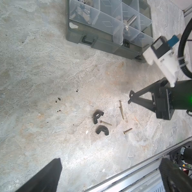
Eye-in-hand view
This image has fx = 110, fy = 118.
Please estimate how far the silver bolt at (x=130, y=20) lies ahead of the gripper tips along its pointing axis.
15.0 in.
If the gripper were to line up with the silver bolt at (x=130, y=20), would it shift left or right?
Right.
